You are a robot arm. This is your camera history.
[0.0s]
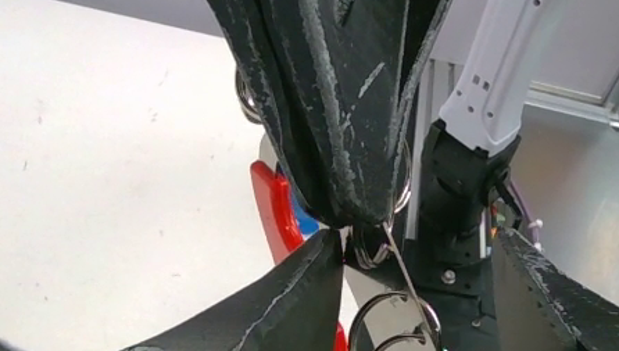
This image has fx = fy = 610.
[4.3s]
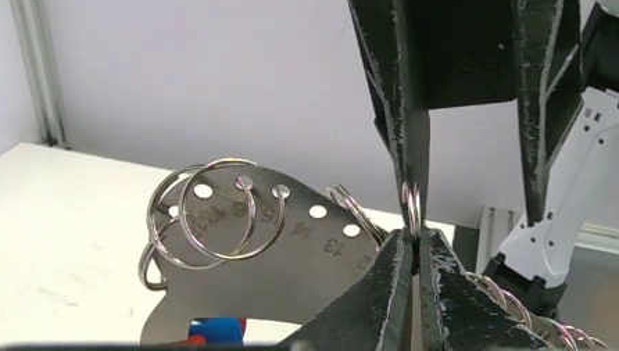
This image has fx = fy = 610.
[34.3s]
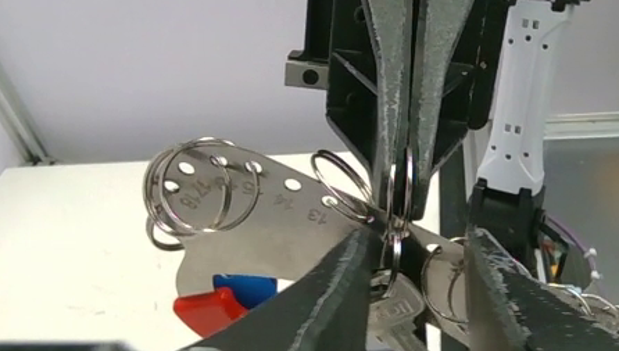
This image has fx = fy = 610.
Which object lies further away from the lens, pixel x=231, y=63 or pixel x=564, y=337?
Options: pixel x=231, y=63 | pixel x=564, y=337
pixel x=231, y=63
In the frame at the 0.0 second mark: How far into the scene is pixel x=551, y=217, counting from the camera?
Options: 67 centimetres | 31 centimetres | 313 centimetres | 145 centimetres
67 centimetres
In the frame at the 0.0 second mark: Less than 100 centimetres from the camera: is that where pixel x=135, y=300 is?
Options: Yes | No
Yes
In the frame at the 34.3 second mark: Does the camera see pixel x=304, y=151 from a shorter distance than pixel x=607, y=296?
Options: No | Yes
No
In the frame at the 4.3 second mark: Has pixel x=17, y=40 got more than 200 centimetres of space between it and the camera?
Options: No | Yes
No
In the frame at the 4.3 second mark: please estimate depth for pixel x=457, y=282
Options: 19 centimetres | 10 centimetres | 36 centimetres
10 centimetres
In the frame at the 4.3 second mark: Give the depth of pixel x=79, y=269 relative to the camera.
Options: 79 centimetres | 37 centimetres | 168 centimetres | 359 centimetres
79 centimetres
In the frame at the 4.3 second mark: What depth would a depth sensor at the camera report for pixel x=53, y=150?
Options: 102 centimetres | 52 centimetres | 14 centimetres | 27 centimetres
102 centimetres
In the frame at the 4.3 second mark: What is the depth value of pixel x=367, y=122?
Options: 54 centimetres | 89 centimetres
89 centimetres
